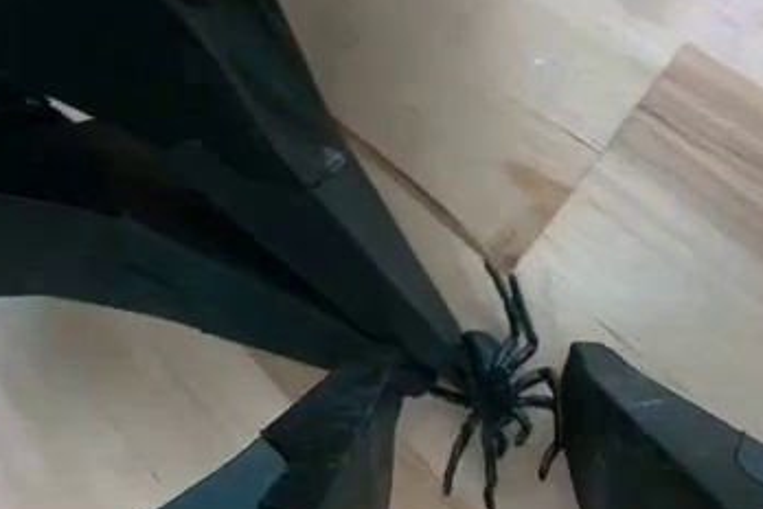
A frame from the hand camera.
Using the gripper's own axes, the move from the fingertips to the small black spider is 0.0 cm left, 0.2 cm down and 0.1 cm forward.
